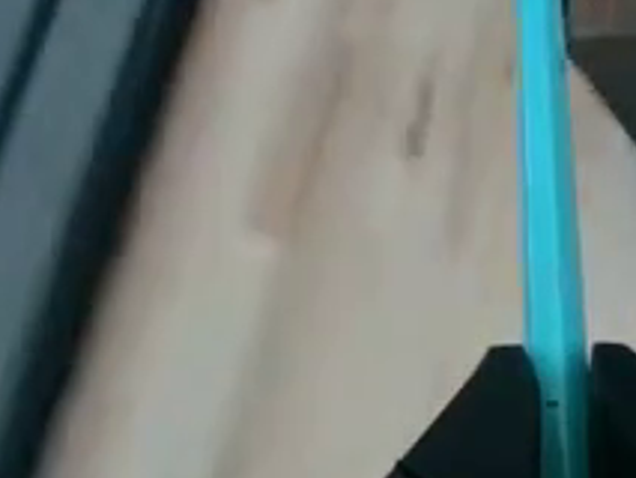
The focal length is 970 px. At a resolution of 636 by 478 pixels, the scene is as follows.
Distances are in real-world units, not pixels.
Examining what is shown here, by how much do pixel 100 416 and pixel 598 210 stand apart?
23.9cm

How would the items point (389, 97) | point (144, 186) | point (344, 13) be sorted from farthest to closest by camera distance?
point (144, 186) → point (344, 13) → point (389, 97)

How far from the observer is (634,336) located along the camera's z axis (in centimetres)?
31.5

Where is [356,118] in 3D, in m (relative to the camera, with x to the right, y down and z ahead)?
(0.018, -0.052, 0.417)

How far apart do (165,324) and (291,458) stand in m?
0.095

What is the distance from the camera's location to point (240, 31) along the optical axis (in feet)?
1.564

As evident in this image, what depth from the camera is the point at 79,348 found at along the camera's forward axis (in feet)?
1.526

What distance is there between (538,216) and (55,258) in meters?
0.388

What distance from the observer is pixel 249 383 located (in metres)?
0.404

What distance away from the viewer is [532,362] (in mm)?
99

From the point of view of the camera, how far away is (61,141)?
1.957 metres

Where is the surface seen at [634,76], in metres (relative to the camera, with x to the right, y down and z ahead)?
(0.089, -0.046, 0.261)

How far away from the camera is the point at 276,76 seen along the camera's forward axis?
0.453m

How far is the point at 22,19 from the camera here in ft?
7.103

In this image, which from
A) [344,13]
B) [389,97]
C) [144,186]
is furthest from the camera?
[144,186]

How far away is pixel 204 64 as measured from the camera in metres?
0.483

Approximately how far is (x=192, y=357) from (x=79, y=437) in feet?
0.220

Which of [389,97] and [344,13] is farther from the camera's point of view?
[344,13]

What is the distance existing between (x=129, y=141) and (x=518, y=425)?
415 mm

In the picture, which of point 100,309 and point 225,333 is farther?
point 100,309

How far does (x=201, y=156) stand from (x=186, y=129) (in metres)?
0.020

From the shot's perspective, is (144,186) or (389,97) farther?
(144,186)

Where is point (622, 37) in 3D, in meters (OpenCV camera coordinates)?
(0.079, -0.052, 0.241)
